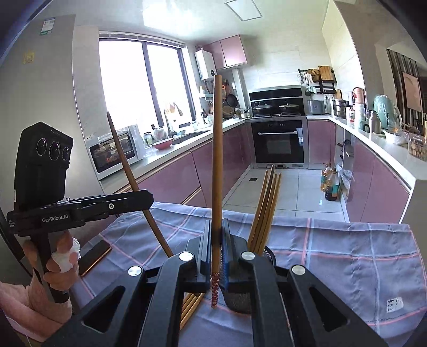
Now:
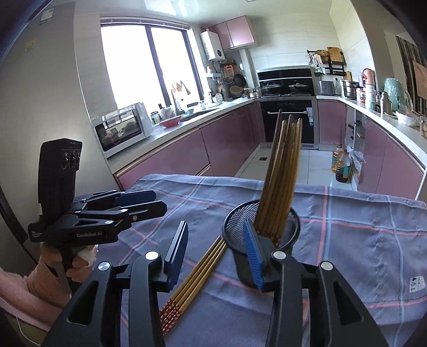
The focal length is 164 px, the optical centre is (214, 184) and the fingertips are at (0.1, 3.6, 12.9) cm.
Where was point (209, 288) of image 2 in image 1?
[201, 312]
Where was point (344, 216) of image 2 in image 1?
[324, 247]
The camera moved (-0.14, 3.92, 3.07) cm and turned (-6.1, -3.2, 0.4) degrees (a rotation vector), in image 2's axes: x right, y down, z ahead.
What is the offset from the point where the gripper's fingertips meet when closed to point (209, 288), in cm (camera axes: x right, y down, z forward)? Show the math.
Same point in image 1: (201, 312)
Lens distortion: too large to triangulate
Estimated depth ≈ 20.3 cm
Right of the camera ≈ -0.7 cm
Down from the camera ≈ 15.0 cm
From the fingertips = (right, down, depth) − fingertips = (-0.7, 15.0, 20.3) − (0.1, 3.6, 12.9) = (-0.8, 11.4, 7.4) cm
Is that point where the fingertips would close? no
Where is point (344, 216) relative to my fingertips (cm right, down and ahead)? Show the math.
Same point in image 1: (324, 247)
Lens distortion: too large to triangulate
Estimated depth ≈ 22.5 cm
Right of the camera ≈ 23.6 cm
Down from the camera ≈ 5.8 cm
From the fingertips = (right, down, depth) − fingertips = (23.6, 5.8, 22.5) − (0.1, 3.6, 12.9) = (23.5, 2.2, 9.6) cm
Is that point where the fingertips would close? no
